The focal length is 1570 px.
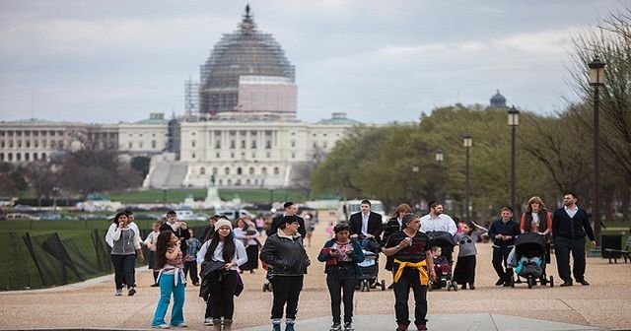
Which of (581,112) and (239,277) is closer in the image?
(239,277)

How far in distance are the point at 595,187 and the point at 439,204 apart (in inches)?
452

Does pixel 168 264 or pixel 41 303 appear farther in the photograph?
pixel 41 303

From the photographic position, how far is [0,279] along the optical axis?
36.1 metres

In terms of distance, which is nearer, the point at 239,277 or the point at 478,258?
the point at 239,277

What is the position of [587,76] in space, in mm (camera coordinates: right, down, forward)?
(7637, -2509, 44156)

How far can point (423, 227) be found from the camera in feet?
86.6

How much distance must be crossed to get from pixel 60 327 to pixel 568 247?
1050 centimetres

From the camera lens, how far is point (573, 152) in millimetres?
62969

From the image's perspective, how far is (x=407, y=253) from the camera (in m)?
20.4

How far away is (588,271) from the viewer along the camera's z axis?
3288cm

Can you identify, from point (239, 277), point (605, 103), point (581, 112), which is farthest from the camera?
point (581, 112)

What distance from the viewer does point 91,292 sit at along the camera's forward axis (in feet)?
104

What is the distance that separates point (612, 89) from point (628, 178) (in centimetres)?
552

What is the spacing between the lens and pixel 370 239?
2648 centimetres

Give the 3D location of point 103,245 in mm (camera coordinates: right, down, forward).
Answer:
(-6058, 2291, 44781)

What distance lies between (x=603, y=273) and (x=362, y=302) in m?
8.77

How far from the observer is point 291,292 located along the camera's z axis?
20.4 metres

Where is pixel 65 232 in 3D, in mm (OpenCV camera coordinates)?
(-11239, 3037, 70625)

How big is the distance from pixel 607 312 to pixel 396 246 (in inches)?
140

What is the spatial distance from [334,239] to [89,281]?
1701 centimetres

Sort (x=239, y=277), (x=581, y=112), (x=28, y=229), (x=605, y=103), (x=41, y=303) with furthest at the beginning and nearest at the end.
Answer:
1. (x=28, y=229)
2. (x=581, y=112)
3. (x=605, y=103)
4. (x=41, y=303)
5. (x=239, y=277)

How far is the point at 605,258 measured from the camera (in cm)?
3938
